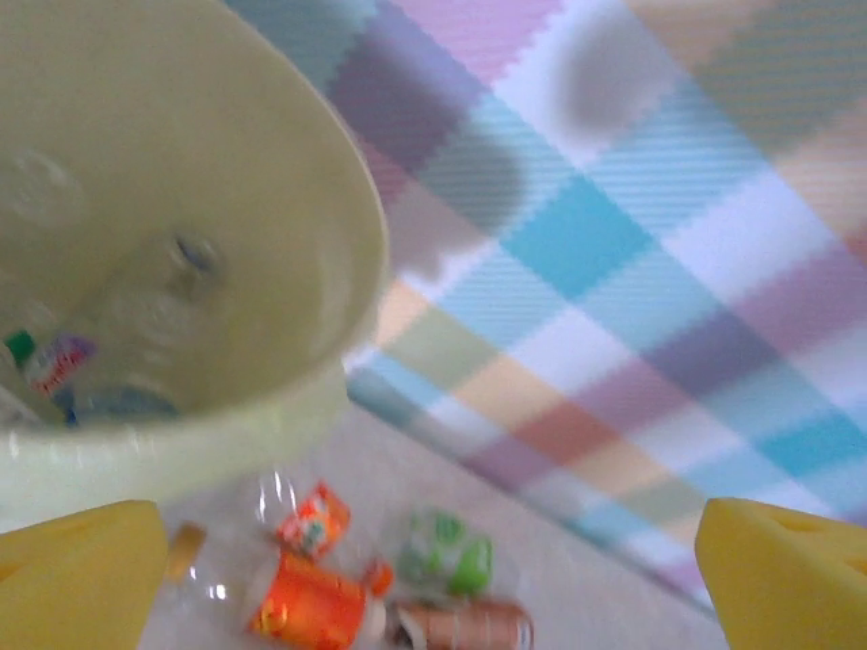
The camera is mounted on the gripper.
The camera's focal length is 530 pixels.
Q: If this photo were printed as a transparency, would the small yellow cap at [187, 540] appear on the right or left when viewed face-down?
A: right
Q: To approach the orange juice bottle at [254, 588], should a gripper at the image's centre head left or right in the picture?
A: left
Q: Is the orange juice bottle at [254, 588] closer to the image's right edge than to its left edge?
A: no
